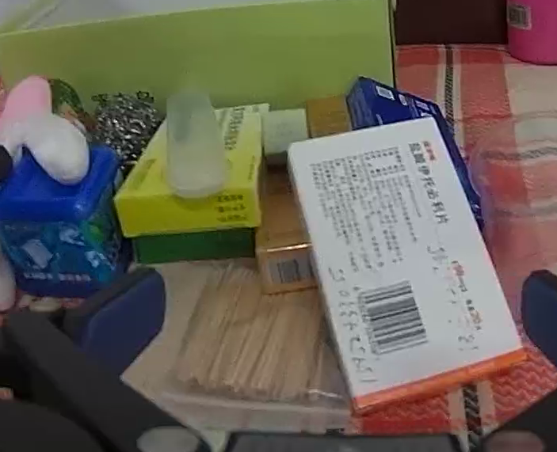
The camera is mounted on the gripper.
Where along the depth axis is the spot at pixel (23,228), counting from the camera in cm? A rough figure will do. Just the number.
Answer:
25
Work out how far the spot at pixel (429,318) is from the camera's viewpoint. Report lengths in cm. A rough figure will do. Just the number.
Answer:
21
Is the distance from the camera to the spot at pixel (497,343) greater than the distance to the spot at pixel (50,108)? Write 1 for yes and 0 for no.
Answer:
0
